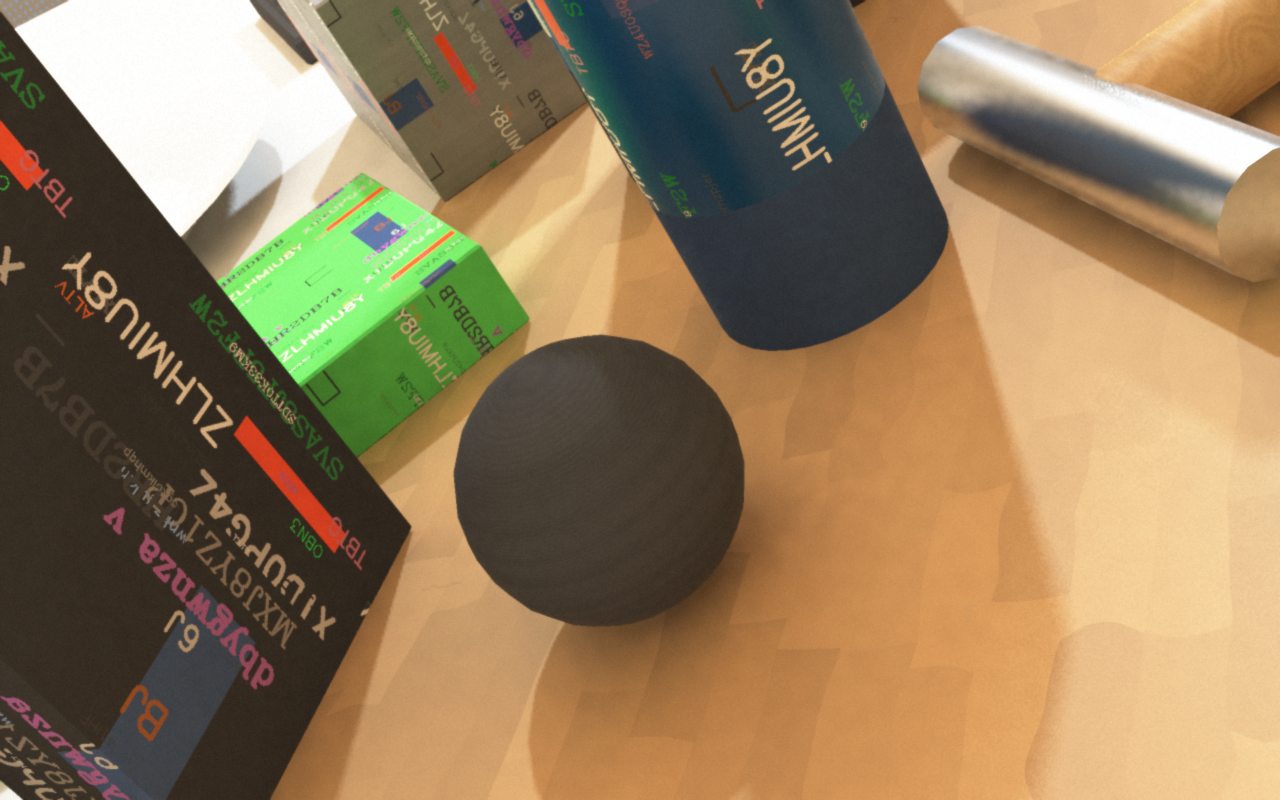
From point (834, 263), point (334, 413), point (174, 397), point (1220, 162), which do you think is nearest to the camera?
point (1220, 162)

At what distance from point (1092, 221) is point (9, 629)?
235mm

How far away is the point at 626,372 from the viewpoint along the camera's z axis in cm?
28.8

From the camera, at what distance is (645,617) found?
30.0cm

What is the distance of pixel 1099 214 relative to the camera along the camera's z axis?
13.49 inches

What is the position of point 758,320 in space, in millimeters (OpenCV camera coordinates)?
(27, -18, 358)

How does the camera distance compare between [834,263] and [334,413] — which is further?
[334,413]

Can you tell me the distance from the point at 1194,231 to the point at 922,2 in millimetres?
186

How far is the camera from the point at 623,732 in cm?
29.4

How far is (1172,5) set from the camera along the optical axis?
15.46 inches

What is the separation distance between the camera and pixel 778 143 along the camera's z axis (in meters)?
0.327

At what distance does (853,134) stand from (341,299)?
16.3 cm

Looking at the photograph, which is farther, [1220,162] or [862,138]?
[862,138]

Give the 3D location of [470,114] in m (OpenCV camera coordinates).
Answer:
(-0.055, -0.093, 0.510)

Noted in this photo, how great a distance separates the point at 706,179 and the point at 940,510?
8.8cm

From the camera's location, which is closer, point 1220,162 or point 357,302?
point 1220,162

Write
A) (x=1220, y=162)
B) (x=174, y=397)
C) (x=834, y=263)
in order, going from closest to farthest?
(x=1220, y=162)
(x=174, y=397)
(x=834, y=263)

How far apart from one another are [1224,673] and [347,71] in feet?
1.215

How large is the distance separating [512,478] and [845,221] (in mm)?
103

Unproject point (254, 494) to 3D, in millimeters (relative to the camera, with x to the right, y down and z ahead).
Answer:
(-83, 20, 338)

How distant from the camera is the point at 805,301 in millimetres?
349

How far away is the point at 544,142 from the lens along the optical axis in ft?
1.695

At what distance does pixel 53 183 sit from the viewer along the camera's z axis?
1.004 feet
